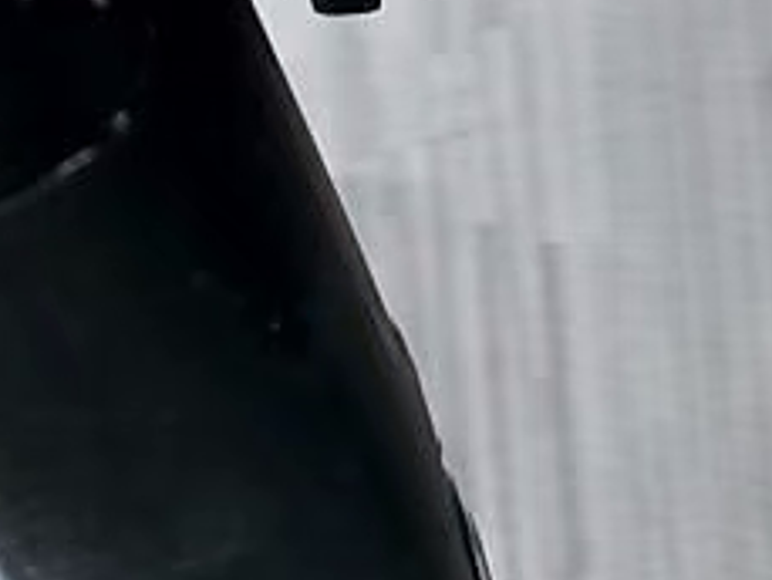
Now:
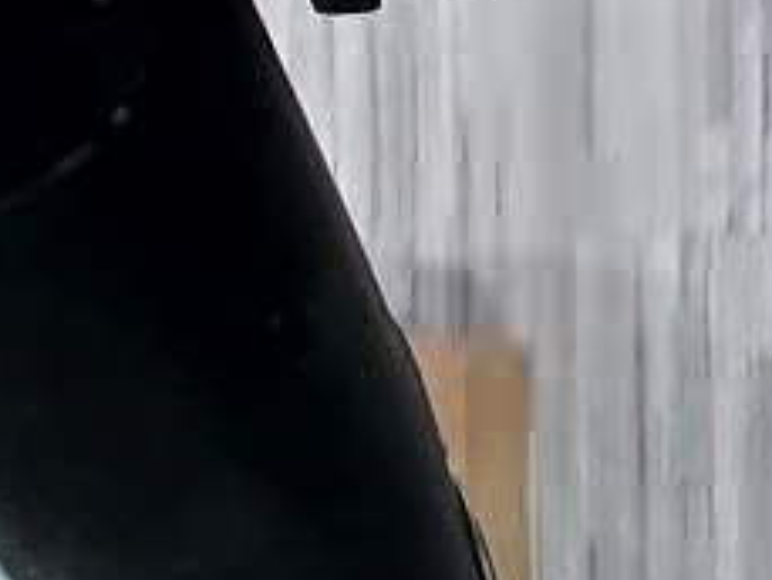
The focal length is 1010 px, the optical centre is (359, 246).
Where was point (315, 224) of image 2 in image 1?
on the gripper
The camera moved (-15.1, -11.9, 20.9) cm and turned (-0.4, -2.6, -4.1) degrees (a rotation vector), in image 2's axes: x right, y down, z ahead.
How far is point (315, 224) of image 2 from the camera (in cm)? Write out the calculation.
Match in image 1: it moves with the camera, so can't triangulate
Estimated depth ≈ 7.2 cm
